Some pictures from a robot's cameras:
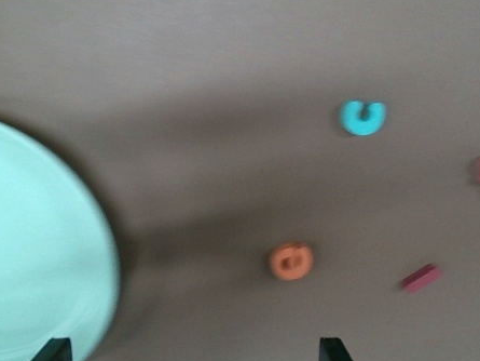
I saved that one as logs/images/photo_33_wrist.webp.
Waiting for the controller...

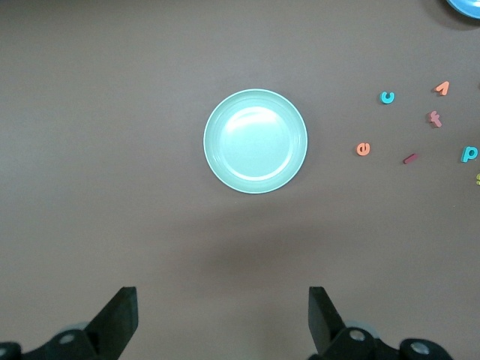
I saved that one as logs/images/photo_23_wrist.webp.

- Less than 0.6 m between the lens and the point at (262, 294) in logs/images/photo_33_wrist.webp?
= yes
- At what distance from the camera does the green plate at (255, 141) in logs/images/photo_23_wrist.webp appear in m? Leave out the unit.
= 0.57
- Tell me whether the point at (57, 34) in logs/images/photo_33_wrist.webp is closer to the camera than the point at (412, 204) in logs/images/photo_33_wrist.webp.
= yes
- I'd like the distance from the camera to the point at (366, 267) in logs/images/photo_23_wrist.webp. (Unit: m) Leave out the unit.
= 0.61
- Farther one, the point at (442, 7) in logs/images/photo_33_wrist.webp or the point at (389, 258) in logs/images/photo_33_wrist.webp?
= point at (389, 258) in logs/images/photo_33_wrist.webp
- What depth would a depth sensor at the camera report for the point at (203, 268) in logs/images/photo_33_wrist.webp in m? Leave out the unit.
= 0.29
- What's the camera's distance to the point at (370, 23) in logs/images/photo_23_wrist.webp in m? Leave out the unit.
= 0.54
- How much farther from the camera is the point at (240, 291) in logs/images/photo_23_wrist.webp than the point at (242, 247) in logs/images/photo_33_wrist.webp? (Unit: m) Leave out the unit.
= 0.33
